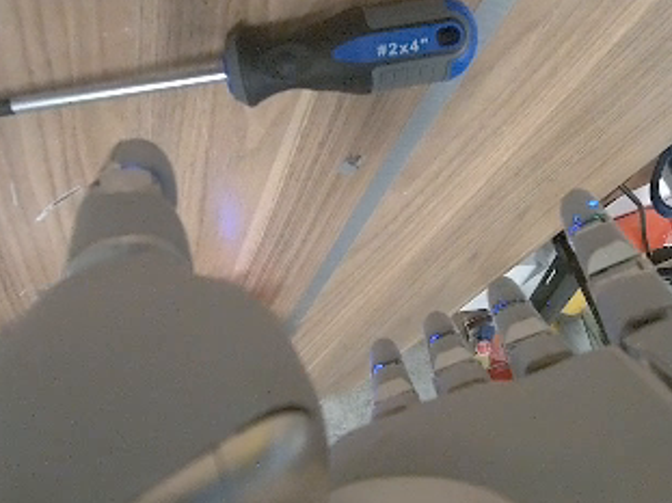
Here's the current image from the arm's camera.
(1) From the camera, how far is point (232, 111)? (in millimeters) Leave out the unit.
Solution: 250
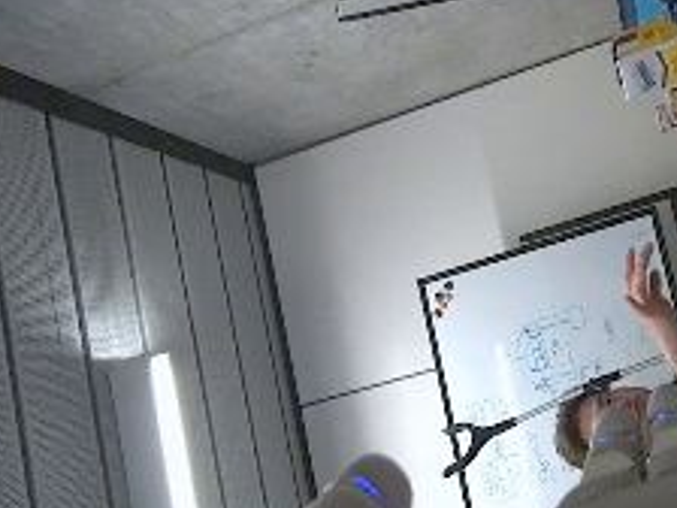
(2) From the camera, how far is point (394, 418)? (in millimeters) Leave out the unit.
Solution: 2428
